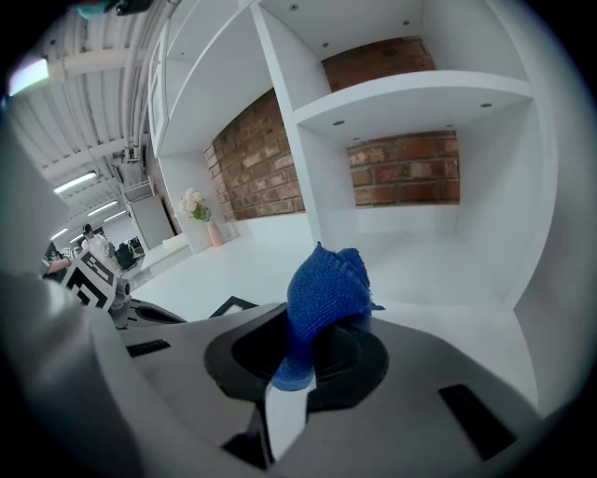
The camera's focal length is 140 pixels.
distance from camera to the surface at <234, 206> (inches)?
30.6
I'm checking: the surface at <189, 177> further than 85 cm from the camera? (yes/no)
no
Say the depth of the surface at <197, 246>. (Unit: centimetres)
62.7
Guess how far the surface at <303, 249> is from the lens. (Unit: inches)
16.0
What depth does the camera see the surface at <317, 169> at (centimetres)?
16.7
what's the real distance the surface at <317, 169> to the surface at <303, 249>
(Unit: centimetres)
27.0
